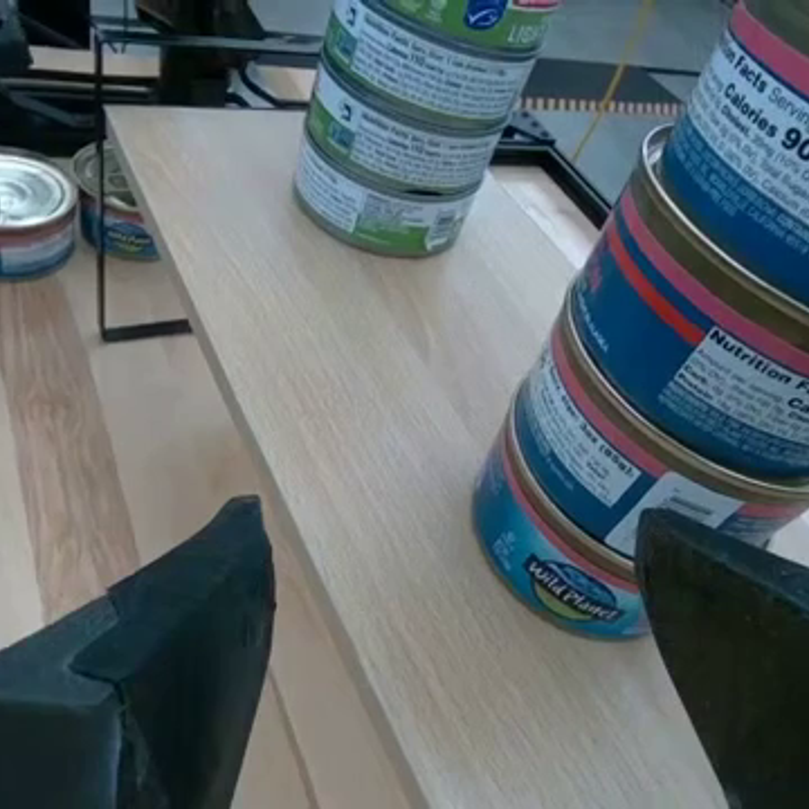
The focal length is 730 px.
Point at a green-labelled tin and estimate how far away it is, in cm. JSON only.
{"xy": [394, 223], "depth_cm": 31.5}
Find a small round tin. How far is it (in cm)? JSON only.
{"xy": [10, 239], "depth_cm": 43.4}
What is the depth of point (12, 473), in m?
0.365
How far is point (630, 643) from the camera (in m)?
0.225
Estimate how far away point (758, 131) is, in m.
0.128
